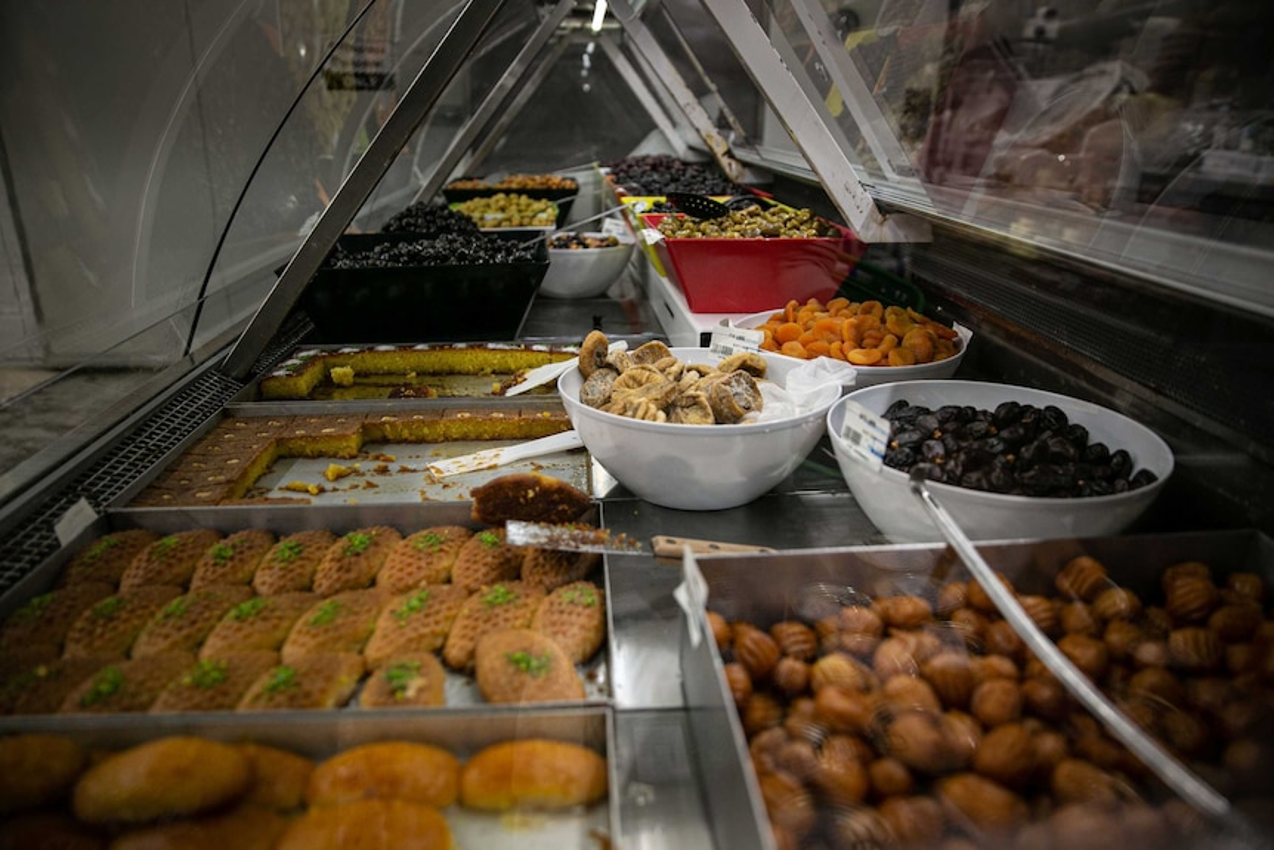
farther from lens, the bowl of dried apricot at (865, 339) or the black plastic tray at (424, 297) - the black plastic tray
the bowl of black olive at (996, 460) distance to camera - 68cm
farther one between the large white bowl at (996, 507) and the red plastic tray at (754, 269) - the red plastic tray
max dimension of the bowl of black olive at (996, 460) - 26cm
